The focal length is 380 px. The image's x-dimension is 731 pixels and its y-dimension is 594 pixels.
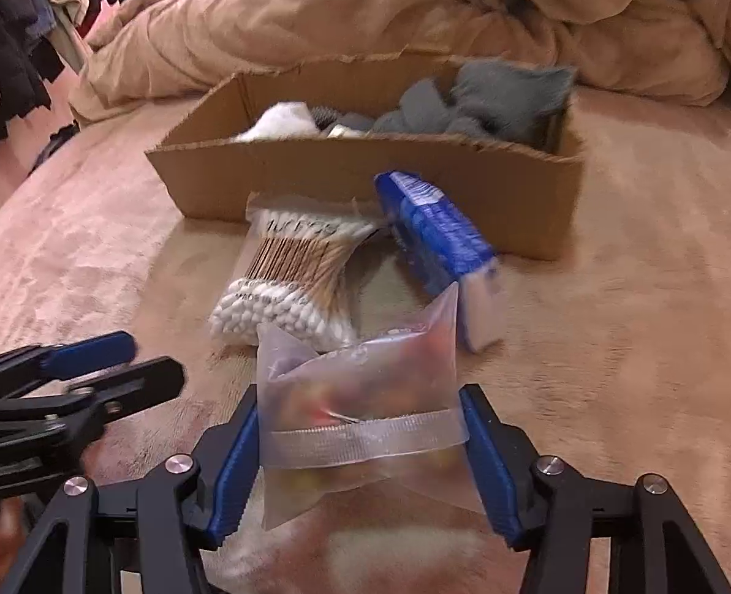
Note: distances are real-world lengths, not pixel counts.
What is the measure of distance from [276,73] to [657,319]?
1.015 ft

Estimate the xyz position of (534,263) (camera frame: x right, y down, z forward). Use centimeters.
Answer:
(8.8, -1.8, 18.3)

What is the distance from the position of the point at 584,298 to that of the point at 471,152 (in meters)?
0.091

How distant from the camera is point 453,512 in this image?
0.123 metres

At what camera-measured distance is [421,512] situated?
0.414ft

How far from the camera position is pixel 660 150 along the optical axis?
0.234 meters

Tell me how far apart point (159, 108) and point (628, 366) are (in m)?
0.678

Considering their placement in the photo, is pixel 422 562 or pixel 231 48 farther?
pixel 231 48

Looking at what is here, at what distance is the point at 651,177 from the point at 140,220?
40.8 centimetres

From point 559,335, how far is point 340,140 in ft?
0.435

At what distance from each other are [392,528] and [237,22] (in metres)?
0.528

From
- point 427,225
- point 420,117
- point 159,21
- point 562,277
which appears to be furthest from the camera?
point 159,21

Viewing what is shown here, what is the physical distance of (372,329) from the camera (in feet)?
0.580

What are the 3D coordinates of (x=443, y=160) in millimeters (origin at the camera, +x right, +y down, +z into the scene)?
(34, -58, 152)

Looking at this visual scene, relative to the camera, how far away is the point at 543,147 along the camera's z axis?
7.53 inches

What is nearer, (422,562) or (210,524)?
(210,524)

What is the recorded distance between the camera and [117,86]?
52.2 cm

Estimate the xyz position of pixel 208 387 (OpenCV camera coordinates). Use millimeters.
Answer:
(-78, 46, 173)

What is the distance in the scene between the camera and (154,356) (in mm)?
190

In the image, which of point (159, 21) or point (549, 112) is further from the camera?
point (159, 21)

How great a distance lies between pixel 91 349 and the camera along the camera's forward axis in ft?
0.553

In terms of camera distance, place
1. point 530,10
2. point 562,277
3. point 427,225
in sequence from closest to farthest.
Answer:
point 427,225, point 562,277, point 530,10

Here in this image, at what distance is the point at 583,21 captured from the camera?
10.21 inches
